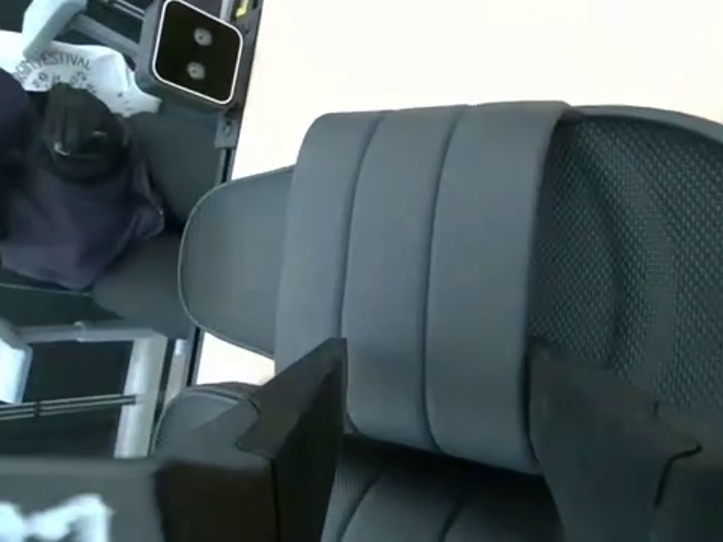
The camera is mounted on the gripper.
**Question:** In terms of distance from the camera, does the point at (x=598, y=318) exceed the point at (x=211, y=321)? (yes/no)
**Answer:** No.

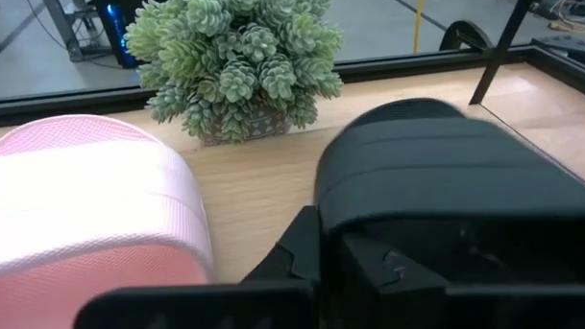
**Question:** In terms of distance from the camera, does the point at (x=63, y=48) exceed the point at (x=307, y=125)? (yes/no)
**Answer:** Yes.

